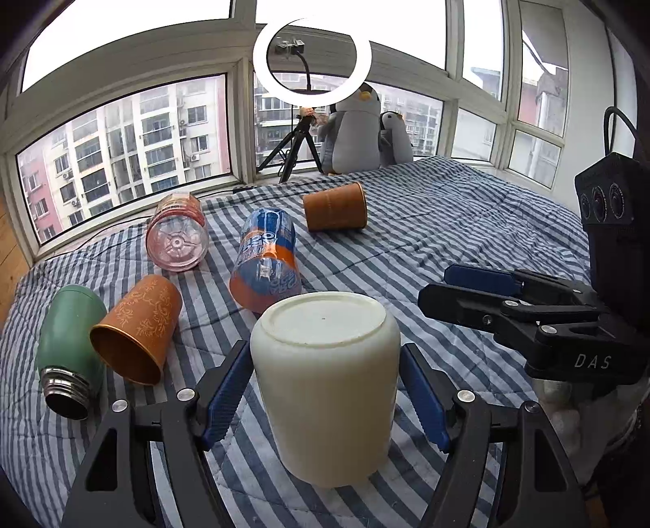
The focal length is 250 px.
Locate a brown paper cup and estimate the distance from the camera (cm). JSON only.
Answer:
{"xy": [335, 207], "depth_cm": 33.8}

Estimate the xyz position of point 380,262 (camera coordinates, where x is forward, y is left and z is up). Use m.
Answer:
(0.317, -0.070, 0.019)

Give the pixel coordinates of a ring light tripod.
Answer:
(293, 150)

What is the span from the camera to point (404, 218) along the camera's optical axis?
0.429 m

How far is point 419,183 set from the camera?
2.007ft

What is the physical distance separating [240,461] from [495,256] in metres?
0.428

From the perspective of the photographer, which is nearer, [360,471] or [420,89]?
[360,471]

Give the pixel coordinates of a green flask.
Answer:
(71, 341)

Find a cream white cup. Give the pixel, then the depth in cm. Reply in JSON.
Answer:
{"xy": [325, 386], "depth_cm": 9.2}

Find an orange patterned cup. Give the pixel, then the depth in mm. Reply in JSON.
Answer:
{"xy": [136, 329], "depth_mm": 141}

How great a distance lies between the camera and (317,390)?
93mm

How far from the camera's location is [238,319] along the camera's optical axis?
9.18 inches

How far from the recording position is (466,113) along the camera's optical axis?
0.961 m

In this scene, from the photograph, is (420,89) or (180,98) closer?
(180,98)

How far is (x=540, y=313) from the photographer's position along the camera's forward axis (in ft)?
0.257

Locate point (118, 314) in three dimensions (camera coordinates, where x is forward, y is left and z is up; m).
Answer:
(0.140, 0.158, -0.028)

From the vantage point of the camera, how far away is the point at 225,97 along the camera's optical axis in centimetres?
46.9

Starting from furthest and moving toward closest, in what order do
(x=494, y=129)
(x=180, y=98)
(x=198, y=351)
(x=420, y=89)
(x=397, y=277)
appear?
(x=494, y=129), (x=420, y=89), (x=180, y=98), (x=397, y=277), (x=198, y=351)

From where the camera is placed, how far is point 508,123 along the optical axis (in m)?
1.099

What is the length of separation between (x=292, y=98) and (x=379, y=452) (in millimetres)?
623

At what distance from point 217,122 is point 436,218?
0.562 meters

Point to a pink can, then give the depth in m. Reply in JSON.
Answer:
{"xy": [177, 240], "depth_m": 0.265}
